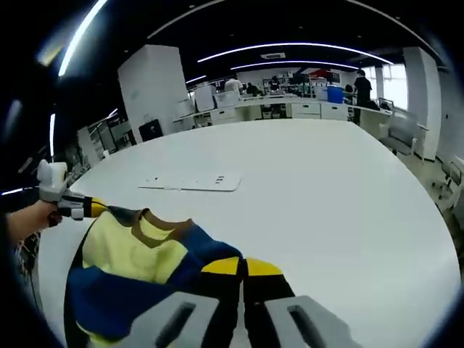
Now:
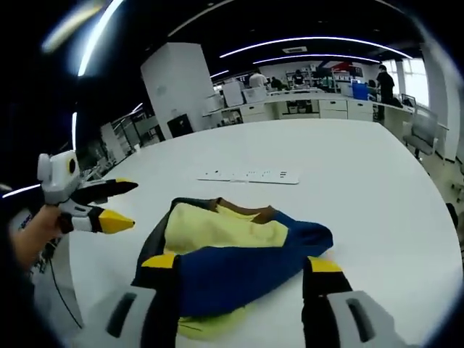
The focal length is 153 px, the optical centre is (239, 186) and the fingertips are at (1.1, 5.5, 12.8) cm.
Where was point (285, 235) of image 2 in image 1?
[179, 261]
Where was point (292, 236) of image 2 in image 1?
[193, 261]
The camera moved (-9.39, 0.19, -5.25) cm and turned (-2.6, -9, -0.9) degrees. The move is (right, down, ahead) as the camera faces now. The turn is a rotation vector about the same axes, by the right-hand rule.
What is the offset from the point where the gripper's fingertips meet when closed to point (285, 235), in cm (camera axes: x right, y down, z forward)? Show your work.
In image 1: (179, 261)
Lens distortion: too large to triangulate
Depth by eye ~ 17.7 cm
Right of the camera ~ 5.7 cm
Down from the camera ~ 6.0 cm
Offset = (right, down, depth) - fingertips = (5.7, 6.0, 17.7) - (1.1, 5.5, 12.8) = (4.6, 0.5, 4.9) cm
Is that point where the fingertips would close? no
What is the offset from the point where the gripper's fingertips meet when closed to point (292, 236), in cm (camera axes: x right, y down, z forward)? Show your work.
In image 1: (193, 261)
Lens distortion: too large to triangulate
Depth by eye ~ 18.0 cm
Right of the camera ~ 6.8 cm
Down from the camera ~ 6.4 cm
Offset = (right, down, depth) - fingertips = (6.8, 6.4, 18.0) - (1.1, 5.5, 12.8) = (5.7, 0.9, 5.2) cm
Is that point where the fingertips would close? no
